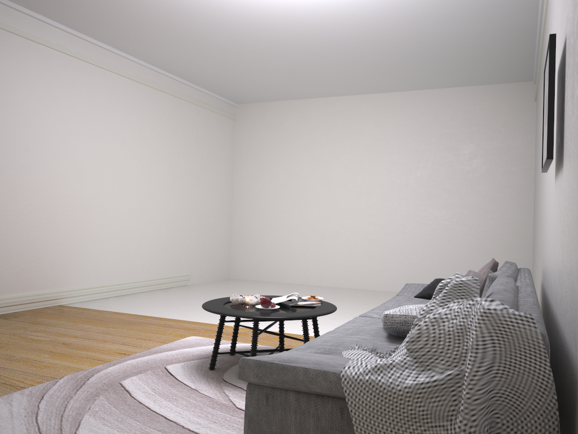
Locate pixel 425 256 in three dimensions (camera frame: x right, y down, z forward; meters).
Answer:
(1.83, 0.60, 7.82)

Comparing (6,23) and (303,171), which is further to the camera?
(303,171)

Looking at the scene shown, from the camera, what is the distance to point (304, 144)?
8.68m

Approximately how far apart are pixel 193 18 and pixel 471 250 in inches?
198

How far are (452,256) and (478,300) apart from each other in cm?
620

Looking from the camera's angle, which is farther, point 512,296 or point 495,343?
point 512,296

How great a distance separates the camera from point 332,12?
5.13 m

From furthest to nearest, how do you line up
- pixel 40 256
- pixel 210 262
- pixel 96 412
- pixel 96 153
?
pixel 210 262 > pixel 96 153 > pixel 40 256 > pixel 96 412

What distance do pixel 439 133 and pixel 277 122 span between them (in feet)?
9.33

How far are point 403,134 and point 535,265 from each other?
307 centimetres

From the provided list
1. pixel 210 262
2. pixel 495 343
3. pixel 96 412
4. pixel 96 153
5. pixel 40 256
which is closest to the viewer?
pixel 495 343

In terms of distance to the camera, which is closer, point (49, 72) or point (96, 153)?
point (49, 72)

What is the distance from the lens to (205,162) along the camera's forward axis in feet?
27.6

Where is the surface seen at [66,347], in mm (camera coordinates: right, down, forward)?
(-1898, 1014, 3912)

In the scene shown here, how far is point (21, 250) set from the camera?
17.5 feet

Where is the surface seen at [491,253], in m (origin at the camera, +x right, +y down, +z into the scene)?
(2.72, 0.53, 7.44)

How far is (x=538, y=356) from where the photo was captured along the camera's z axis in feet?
5.02

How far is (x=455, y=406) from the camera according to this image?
1.58 m

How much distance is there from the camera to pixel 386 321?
2.44 metres

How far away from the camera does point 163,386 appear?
302cm

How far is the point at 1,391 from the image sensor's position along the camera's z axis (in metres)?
2.88

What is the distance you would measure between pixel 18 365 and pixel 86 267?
288 cm

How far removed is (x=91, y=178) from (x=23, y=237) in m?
1.14
